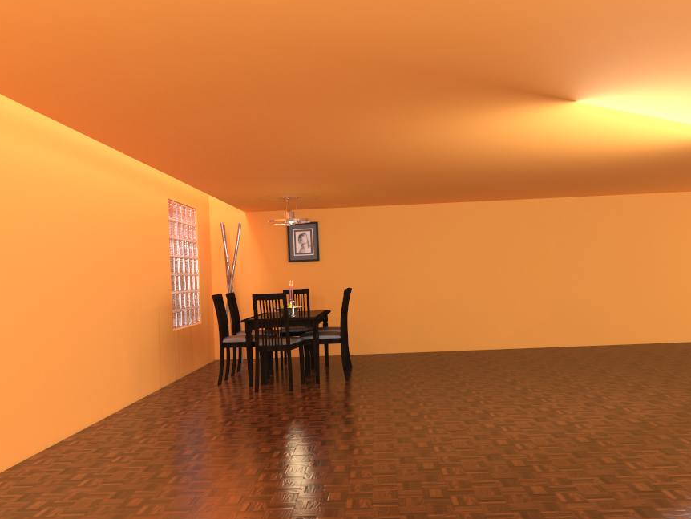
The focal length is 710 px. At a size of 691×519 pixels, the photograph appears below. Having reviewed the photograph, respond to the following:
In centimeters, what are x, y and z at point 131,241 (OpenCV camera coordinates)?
(-170, -15, 563)

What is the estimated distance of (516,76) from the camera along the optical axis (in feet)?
9.79

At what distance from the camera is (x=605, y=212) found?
26.8ft

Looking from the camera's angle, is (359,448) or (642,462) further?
(359,448)

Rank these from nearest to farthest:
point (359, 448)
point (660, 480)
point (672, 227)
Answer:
point (660, 480), point (359, 448), point (672, 227)

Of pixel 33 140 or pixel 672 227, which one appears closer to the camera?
pixel 33 140

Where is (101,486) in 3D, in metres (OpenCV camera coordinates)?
(-1.11, 1.04, 3.23)

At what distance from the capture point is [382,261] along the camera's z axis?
825 centimetres

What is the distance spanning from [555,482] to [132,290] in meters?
3.73

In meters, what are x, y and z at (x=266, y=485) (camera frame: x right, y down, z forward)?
(-0.35, 1.00, 3.13)

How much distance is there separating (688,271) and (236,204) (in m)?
5.15

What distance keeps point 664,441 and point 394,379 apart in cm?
284

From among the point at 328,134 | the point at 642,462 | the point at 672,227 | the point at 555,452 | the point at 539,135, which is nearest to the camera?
the point at 642,462

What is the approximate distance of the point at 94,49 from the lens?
243 cm

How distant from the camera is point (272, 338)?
228 inches

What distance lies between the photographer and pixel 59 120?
135 inches

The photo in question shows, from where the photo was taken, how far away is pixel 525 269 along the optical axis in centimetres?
819

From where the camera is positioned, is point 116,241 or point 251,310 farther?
point 251,310

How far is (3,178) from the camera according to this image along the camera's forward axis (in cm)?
373

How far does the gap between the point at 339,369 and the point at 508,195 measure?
104 inches

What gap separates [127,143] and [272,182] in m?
1.97

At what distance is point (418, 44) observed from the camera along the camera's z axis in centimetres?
252

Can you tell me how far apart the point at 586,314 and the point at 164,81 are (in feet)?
21.3
